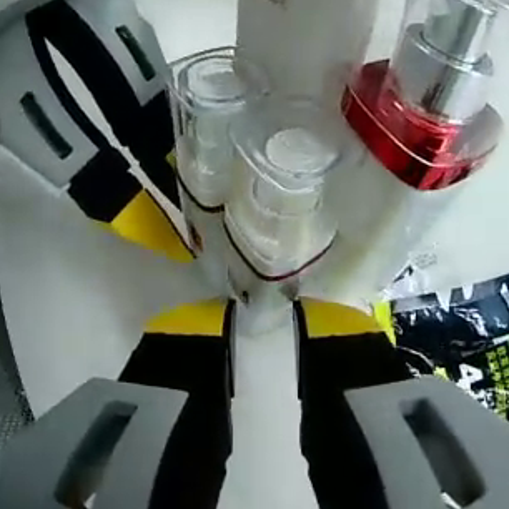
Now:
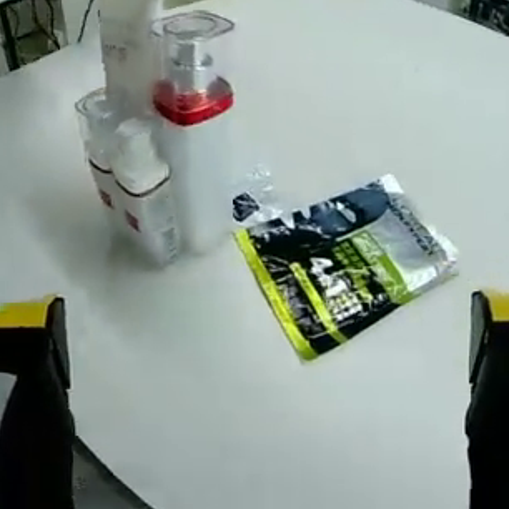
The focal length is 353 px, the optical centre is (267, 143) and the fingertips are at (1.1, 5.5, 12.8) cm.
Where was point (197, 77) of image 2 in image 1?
[459, 87]
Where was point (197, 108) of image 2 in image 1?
[442, 161]
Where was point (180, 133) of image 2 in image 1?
[390, 192]
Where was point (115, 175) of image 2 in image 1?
[228, 224]
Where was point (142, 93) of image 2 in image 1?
[314, 79]
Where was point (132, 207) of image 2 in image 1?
[251, 287]
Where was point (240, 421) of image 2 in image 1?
out of view
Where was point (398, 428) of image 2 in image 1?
out of view
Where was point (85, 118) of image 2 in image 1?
[184, 100]
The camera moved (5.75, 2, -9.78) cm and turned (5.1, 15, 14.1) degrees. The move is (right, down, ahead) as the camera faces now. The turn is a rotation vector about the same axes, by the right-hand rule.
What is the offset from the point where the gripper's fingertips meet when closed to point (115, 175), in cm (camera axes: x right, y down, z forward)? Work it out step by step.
Match in image 1: (228, 224)
Lens distortion: large, but it has little effect on this depth
Without the rotation = (228, 224) rotated by (-5.1, -15, -14.1) degrees = (155, 283)
Shift in y = 283 − 175 = 108 px
Pixels from centre = 283 − 143 = 140 px
Depth = (focal length × move down − pixels from centre × move ahead) / shift = (353 × 2 − 140 × (-9.78)) / 108 = (706 − (-1369.2)) / 108 = 2075.2 / 108 = 19.2 cm
Right of the camera ≈ -8.9 cm
Down from the camera ≈ 1.9 cm
From the fingertips = (right, down, depth) − fingertips = (-8.9, 1.9, 19.2) − (1.1, 5.5, 12.8) = (-10.0, -3.6, 6.4) cm
Is that point where the fingertips would close? no
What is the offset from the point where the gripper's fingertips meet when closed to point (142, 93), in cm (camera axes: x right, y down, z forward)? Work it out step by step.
Match in image 1: (314, 79)
Lens distortion: too large to triangulate
Depth by eye ≈ 19.3 cm
Right of the camera ≈ -7.3 cm
Down from the camera ≈ -2.9 cm
From the fingertips = (right, down, depth) − fingertips = (-7.3, -2.9, 19.3) − (1.1, 5.5, 12.8) = (-8.4, -8.4, 6.5) cm
Is that point where the fingertips would close? no
